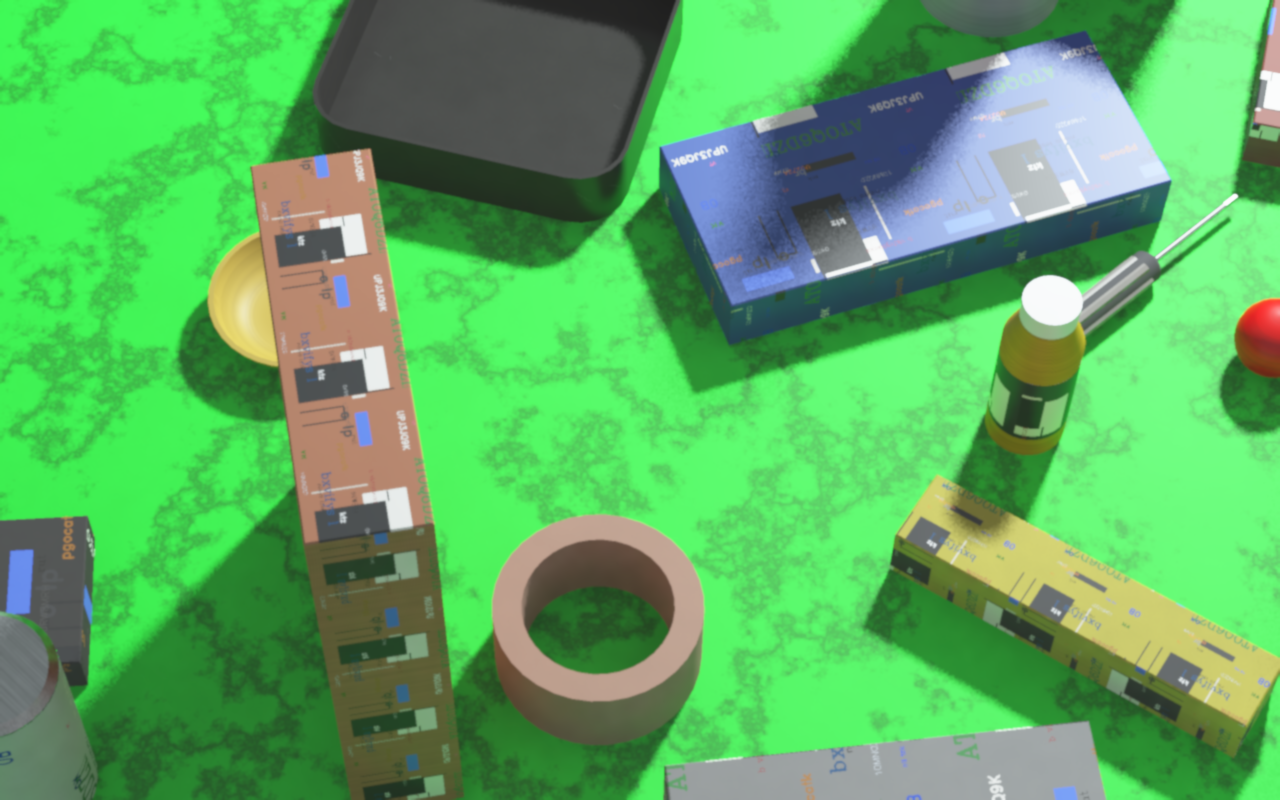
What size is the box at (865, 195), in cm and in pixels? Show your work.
Physical span ≈ 26.4 cm
Edges: (686, 248), (1135, 118)
Span in pixels = sqrt((1135 - 686)^2 + (248 - 118)^2) = 467 px
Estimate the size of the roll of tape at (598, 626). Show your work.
Physical span ≈ 11.5 cm
Edges: (598, 515), (598, 744)
Span in pixels = 744 - 515 = 229 px
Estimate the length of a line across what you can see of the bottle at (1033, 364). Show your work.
Physical span ≈ 4.2 cm
Edges: (997, 356), (1077, 374)
Span in pixels = sqrt((1077 - 997)^2 + (374 - 356)^2) = 82 px
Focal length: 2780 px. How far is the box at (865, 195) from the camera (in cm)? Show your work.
Depth = focal length * physical span / span in pixels = 2780 * 26.4 / 467 = 157.2 cm
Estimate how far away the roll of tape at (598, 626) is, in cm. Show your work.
Depth = focal length * physical span / span in pixels = 2780 * 11.5 / 229 = 139.6 cm
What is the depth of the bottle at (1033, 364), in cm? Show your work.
Depth = focal length * physical span / span in pixels = 2780 * 4.2 / 82 = 142.4 cm
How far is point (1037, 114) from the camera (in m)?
1.560
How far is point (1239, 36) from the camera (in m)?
1.642
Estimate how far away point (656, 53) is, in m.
1.628
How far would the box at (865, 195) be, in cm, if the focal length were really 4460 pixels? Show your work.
Depth = focal length * physical span / span in pixels = 4460 * 26.4 / 467 = 252.1 cm
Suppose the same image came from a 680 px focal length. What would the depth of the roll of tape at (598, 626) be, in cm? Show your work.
Depth = focal length * physical span / span in pixels = 680 * 11.5 / 229 = 34.1 cm
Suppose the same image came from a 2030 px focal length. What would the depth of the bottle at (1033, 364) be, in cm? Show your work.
Depth = focal length * physical span / span in pixels = 2030 * 4.2 / 82 = 104.0 cm
